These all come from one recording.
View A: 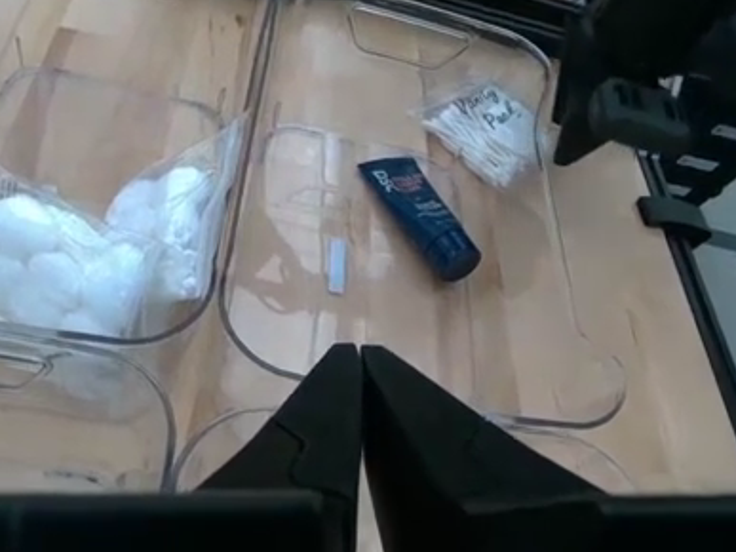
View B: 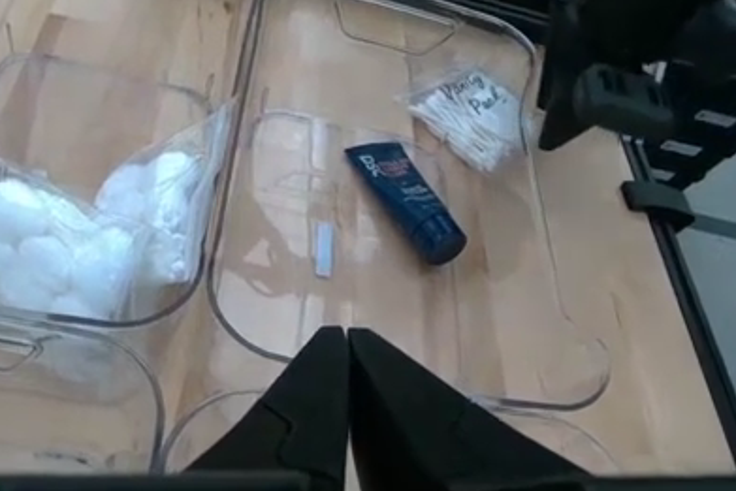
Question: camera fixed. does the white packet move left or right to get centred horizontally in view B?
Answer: right

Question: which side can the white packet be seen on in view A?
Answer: left

